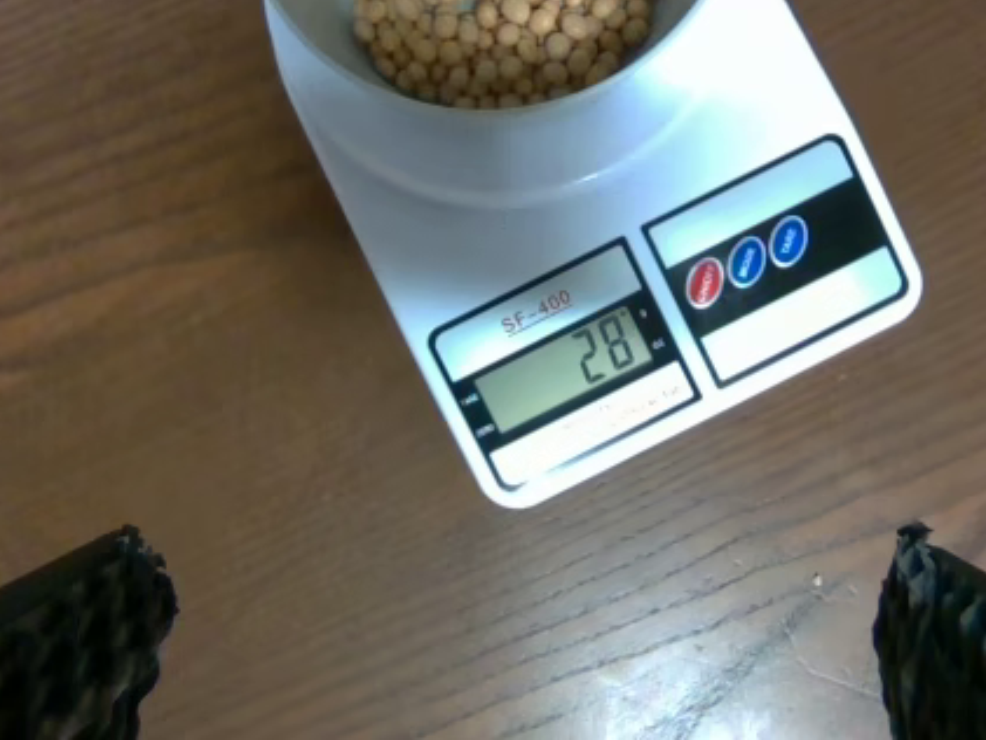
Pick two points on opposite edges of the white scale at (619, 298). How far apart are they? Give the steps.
True size ≈ 15.0 cm
Opposite edges: (373, 268), (813, 54)
Size in pixels = √((813 - 373)² + (268 - 54)²) = 489 px
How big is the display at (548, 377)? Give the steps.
True size ≈ 5.1 cm
Opposite edges: (488, 406), (640, 333)
Size in pixels = √((640 - 488)² + (406 - 333)²) = 169 px
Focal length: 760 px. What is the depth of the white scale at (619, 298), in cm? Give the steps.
Depth = focal length · true size / size in pixels = 760 · 15.0 / 489 = 23.3 cm
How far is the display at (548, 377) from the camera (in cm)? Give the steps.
Depth = focal length · true size / size in pixels = 760 · 5.1 / 169 = 22.9 cm
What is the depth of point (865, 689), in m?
0.238
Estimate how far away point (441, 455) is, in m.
0.248
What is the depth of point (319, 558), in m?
0.247
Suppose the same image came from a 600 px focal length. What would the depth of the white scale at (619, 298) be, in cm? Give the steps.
Depth = focal length · true size / size in pixels = 600 · 15.0 / 489 = 18.4 cm
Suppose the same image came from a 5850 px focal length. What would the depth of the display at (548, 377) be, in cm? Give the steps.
Depth = focal length · true size / size in pixels = 5850 · 5.1 / 169 = 176.5 cm
